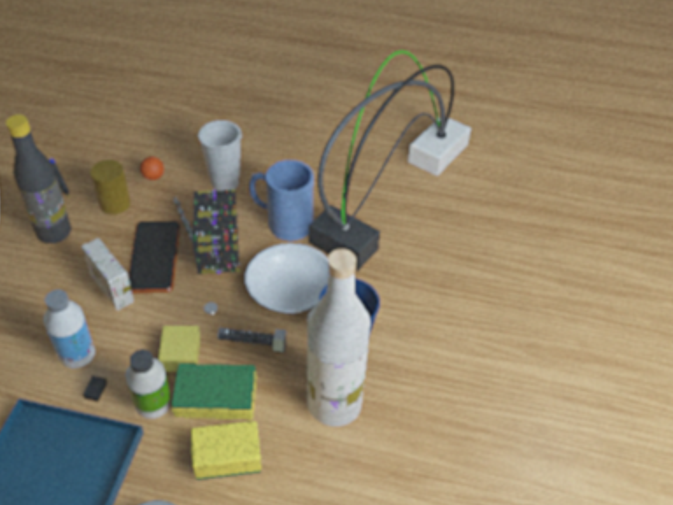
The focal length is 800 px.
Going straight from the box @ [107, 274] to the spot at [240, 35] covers 0.76 meters.
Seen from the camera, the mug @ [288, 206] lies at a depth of 1.26 meters.
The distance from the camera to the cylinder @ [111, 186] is 1.30 meters.
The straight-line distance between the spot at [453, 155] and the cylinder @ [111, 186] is 0.61 meters.
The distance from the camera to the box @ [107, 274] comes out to 1.17 meters.
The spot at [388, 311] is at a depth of 1.23 meters.
